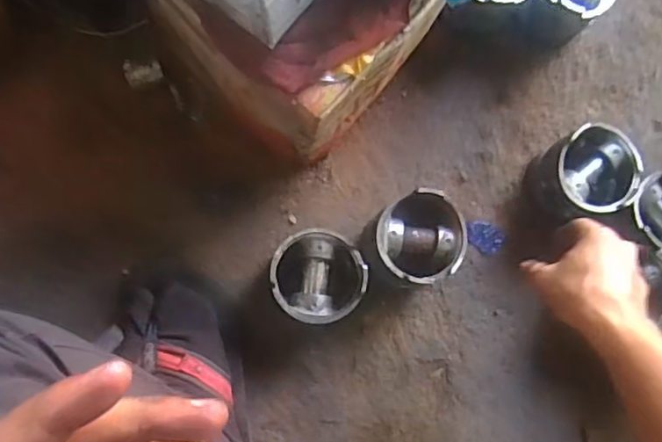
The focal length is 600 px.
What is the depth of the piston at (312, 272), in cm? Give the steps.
Edges: (268, 277), (368, 277)
True span: about 10.4 cm
Span in the image = 368 - 268 = 100 px
Depth = focal length * true span / span in the image = 600 * 10.4 / 100 = 62.4 cm
